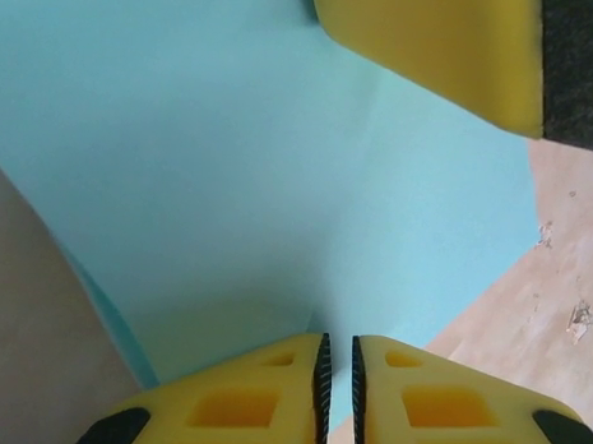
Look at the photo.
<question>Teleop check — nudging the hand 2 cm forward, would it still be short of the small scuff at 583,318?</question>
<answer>yes</answer>
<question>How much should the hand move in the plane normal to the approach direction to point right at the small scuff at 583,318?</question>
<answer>Move the gripper 0.08 m to the right and 0.04 m down.</answer>
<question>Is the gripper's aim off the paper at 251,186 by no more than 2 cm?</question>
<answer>no</answer>
